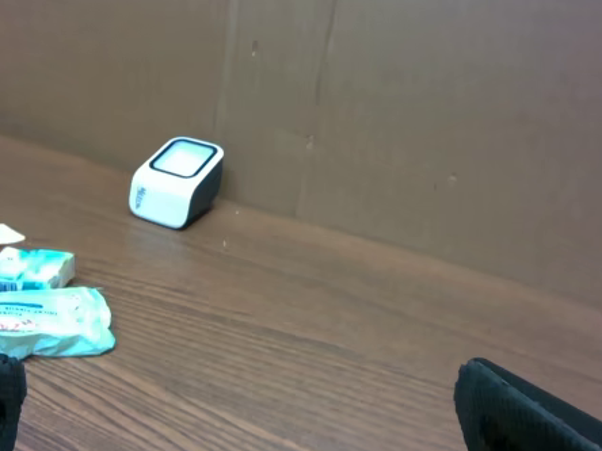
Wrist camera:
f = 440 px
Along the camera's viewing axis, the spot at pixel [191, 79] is 64.0 cm out.
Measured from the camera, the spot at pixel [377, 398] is 35.9 cm away.
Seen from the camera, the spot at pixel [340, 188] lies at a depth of 62.5 cm.
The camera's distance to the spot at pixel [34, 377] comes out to 30.3 cm.
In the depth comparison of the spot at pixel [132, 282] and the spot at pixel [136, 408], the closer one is the spot at pixel [136, 408].
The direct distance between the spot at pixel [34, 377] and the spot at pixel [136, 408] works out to 8.2 cm.
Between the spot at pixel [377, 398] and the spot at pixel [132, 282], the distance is 25.6 cm.
